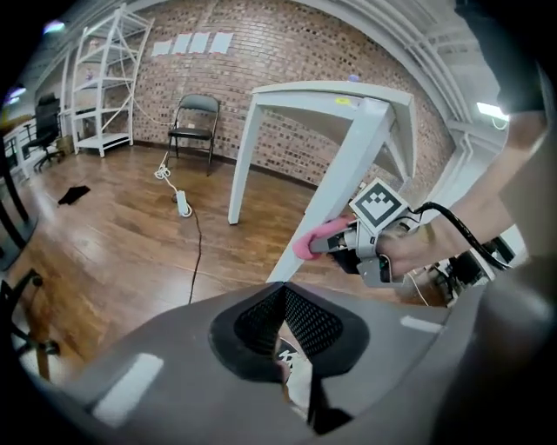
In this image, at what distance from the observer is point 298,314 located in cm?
8.6

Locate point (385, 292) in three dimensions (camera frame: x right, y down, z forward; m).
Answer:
(0.834, 0.591, 0.796)

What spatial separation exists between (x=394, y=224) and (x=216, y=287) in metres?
0.642

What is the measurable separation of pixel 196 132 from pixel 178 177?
1.476 ft

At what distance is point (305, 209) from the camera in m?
1.357

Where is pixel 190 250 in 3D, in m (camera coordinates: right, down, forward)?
(-0.460, 0.166, 0.584)

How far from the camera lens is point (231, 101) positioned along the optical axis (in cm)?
116.7

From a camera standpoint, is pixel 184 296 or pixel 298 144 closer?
pixel 184 296

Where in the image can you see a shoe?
(285, 355)

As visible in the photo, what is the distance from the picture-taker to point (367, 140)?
17.8 centimetres

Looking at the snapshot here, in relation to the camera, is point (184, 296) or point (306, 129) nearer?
point (184, 296)

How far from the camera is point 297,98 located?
0.273 m

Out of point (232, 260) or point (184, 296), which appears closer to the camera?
point (184, 296)

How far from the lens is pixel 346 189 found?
0.227 m

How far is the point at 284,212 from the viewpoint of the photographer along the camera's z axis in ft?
3.836

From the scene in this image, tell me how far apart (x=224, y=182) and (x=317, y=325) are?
4.488 ft

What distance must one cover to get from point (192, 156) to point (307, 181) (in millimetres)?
1636

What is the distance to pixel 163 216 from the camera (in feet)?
2.147
